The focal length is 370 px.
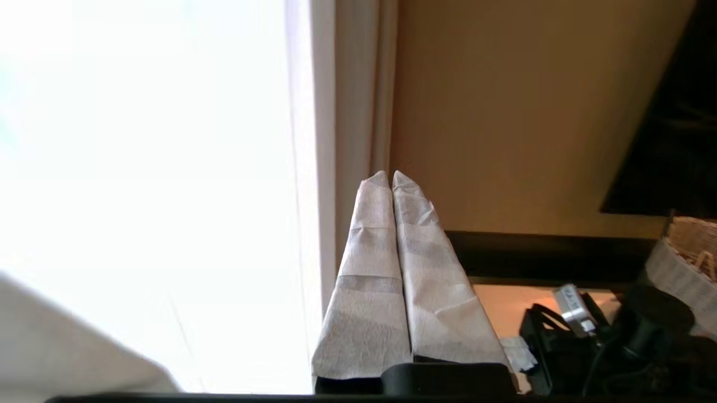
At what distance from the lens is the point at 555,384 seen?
1.311ft

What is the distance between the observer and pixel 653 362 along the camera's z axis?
38.3 centimetres

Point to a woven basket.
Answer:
[692,240]

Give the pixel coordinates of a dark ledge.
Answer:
(559, 251)

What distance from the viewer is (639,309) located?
37.9cm

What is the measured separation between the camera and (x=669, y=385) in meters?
0.397

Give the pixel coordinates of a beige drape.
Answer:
[358, 112]
